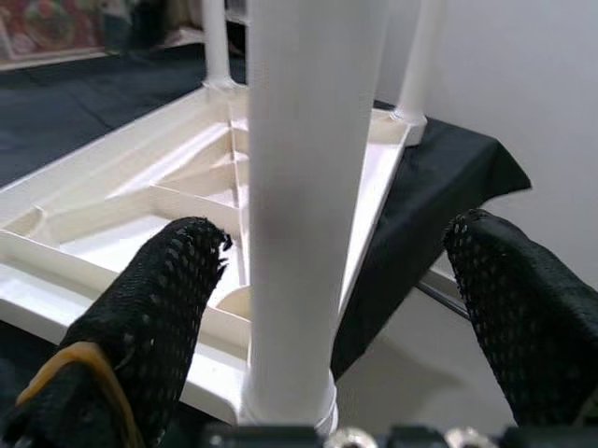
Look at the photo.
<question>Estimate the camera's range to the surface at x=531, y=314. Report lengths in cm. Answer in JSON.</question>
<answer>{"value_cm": 6.7}</answer>
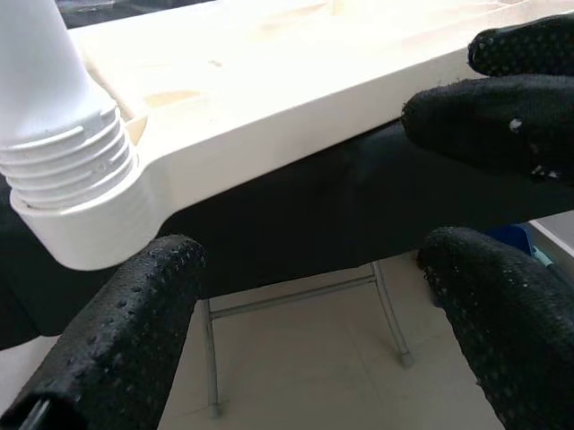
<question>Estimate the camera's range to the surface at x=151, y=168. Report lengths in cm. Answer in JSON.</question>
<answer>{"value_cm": 18.8}</answer>
